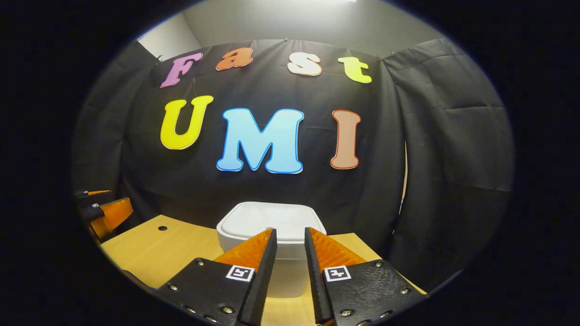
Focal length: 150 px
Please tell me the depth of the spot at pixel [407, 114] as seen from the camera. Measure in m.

about 0.577 metres

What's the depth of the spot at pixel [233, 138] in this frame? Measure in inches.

about 23.4 inches

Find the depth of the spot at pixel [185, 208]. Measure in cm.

about 59.6 centimetres

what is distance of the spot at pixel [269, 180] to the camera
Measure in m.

about 0.620 metres

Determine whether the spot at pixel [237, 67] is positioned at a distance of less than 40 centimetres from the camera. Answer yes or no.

no

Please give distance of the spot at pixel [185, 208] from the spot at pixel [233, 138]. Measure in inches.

about 19.2 inches

